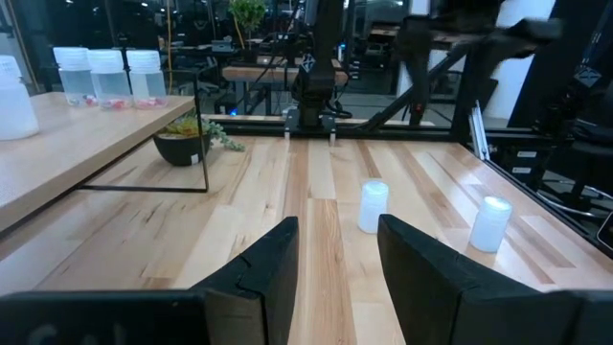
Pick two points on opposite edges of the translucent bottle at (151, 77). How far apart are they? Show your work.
Actual size ≈ 3.7 cm
Opposite edges: (131, 81), (163, 75)
Apparent size = √((163 - 131)² + (81 - 75)²) = 33 px
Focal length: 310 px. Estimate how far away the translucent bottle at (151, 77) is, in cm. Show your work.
Depth = focal length · actual size / apparent size = 310 · 3.7 / 33 = 34.8 cm
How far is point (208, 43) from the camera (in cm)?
364.1
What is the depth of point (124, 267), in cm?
33.0
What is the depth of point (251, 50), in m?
2.375
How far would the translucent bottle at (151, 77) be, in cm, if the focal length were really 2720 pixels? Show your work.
Depth = focal length · actual size / apparent size = 2720 · 3.7 / 33 = 305.0 cm
